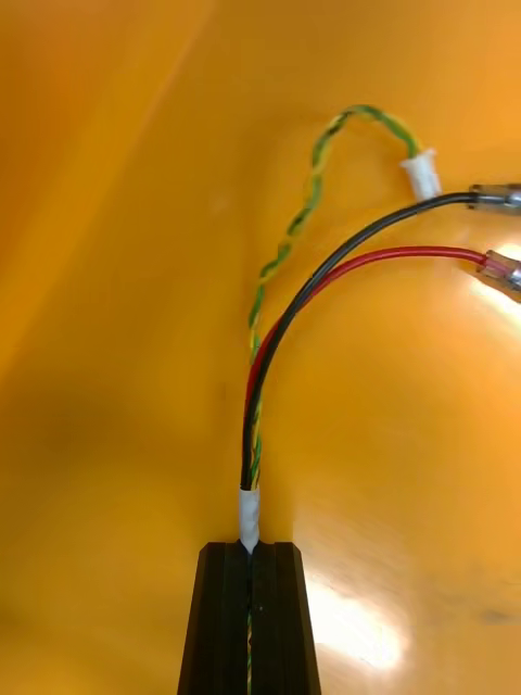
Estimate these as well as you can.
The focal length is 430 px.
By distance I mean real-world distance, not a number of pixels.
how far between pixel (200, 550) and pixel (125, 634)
Roughly 0.038 meters in a straight line.
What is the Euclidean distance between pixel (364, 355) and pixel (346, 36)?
It comes to 0.063 meters.
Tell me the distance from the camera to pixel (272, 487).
About 0.104 meters from the camera.
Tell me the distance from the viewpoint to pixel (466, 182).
Maybe 0.087 meters.
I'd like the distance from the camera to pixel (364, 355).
It's roughly 0.096 meters from the lens.
